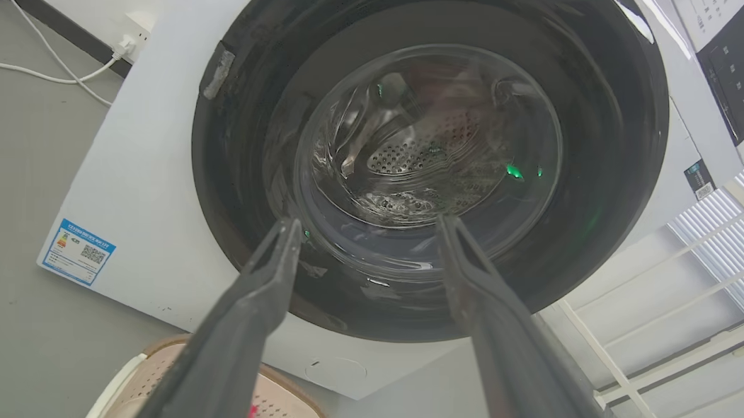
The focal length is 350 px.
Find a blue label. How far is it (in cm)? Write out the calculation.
Location: (78, 252)
Opposite edges: (51, 241), (102, 267)
Apparent size = √((102 − 51)² + (267 − 241)²) = 57 px
Physical size ≈ 7.3 cm
Depth = focal length × physical size ÷ apparent size = 350 × 7.3 ÷ 57 = 44.8 cm
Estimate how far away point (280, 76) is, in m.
0.318
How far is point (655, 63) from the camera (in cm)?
30.9
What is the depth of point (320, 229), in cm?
45.5
